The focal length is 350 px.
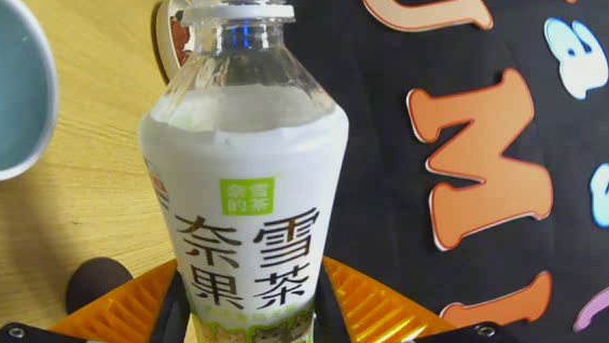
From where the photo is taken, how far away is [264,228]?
0.09 metres

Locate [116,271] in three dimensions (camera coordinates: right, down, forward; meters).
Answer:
(-0.142, 0.097, 0.243)

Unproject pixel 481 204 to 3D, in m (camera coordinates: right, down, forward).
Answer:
(0.323, 0.080, 0.589)

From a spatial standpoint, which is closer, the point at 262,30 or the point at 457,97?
the point at 262,30

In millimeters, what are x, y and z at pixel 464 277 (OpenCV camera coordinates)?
(300, 236, 588)

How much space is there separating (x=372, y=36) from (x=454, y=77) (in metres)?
0.19

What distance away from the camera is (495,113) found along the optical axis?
602 mm

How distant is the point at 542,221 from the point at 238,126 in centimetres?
72.2

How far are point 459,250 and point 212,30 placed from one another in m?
0.63

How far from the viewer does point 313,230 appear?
0.10 metres

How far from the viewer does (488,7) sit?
0.64 meters

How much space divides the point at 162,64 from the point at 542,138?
0.71 meters

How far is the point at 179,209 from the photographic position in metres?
0.09

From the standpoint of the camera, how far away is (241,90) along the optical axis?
0.268 ft

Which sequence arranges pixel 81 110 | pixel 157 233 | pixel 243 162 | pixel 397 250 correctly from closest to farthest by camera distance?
pixel 243 162 < pixel 81 110 < pixel 157 233 < pixel 397 250

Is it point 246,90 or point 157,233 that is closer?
point 246,90

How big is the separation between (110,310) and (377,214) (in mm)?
541

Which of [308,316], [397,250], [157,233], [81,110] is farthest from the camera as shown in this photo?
[397,250]

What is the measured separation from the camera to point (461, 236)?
58.8 centimetres

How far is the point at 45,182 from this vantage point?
0.20 m

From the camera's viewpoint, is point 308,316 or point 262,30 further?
point 308,316

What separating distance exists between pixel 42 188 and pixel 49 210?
19mm

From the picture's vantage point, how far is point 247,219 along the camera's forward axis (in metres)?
0.09
